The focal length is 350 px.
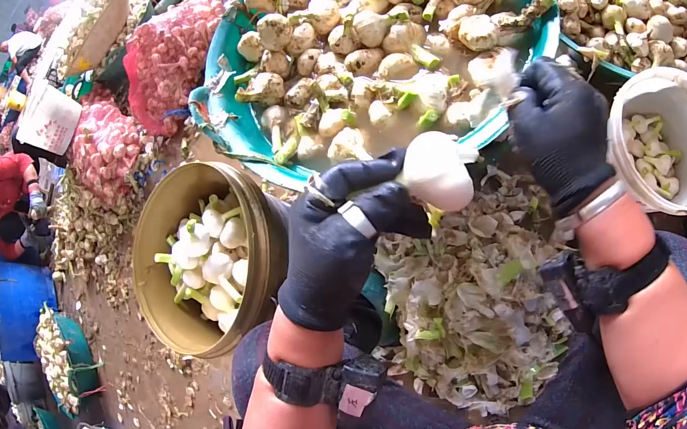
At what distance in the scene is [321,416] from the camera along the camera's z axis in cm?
27.0

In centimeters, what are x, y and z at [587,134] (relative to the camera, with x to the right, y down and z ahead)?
(15.4, -5.4, 18.0)

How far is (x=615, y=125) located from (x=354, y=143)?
401 mm

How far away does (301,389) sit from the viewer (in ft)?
0.83

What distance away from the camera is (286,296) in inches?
10.29

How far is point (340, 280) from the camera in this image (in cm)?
24.2

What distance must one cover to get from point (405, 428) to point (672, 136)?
0.77 m

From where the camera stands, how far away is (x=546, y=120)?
19.4cm

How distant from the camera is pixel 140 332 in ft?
3.37

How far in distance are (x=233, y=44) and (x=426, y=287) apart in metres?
0.56

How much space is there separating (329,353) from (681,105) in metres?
0.75

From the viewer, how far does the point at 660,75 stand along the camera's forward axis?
0.39 metres

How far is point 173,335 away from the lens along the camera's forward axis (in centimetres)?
53.3

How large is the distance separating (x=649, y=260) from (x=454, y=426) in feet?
1.07

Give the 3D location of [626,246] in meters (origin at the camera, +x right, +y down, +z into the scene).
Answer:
(0.179, 0.021, 0.168)

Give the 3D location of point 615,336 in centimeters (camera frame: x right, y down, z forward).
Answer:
(19.3, 9.1, 18.4)

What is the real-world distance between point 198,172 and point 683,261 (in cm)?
71.4

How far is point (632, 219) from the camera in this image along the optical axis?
17.2 cm

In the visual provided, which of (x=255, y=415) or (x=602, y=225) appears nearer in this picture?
(x=602, y=225)
